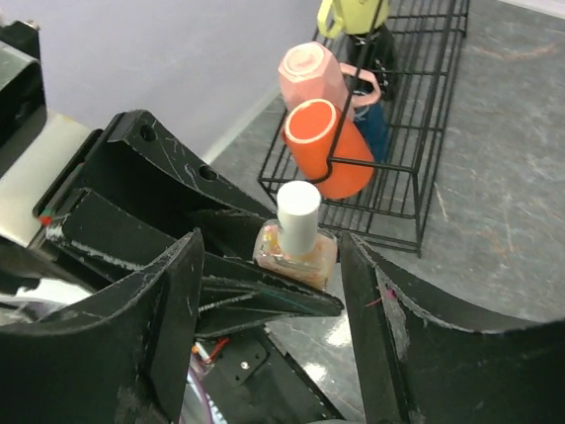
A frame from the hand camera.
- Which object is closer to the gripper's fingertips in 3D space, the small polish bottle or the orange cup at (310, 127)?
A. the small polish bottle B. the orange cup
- A.
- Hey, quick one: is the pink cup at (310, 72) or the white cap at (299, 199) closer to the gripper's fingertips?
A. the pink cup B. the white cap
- B.
